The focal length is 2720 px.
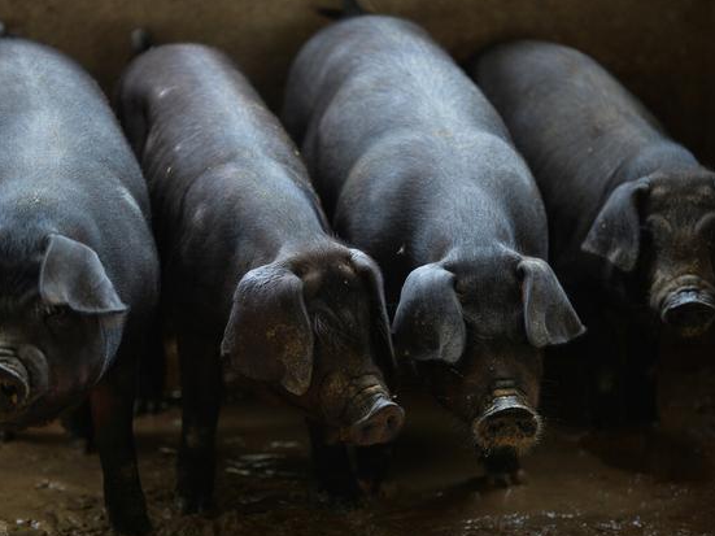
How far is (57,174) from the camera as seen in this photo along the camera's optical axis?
972 cm

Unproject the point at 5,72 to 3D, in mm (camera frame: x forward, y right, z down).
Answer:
(11317, -1466, -817)

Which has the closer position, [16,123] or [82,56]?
[16,123]

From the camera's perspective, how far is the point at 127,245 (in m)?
9.79

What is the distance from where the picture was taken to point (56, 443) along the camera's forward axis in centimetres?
1187

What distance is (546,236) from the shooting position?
1113 centimetres

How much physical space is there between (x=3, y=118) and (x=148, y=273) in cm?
104

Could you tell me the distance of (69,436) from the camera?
11.9 meters

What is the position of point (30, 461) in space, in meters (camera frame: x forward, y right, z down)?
(11.49, -1.38, 0.82)

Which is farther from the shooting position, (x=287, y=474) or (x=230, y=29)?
(x=230, y=29)

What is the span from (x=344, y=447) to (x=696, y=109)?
3907 mm

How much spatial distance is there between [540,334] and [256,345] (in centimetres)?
110

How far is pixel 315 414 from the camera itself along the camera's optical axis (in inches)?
371

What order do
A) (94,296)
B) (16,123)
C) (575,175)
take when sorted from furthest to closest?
(575,175)
(16,123)
(94,296)

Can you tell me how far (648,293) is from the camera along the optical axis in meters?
11.5

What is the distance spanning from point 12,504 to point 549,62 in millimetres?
4012

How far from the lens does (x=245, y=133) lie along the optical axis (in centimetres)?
1106

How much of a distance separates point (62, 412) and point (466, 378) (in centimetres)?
144

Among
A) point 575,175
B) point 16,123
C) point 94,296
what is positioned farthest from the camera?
point 575,175

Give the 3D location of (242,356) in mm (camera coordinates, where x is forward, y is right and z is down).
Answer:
(9209, -392, 299)

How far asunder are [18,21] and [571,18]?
9.51 ft

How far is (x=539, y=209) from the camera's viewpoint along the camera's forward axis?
11120mm
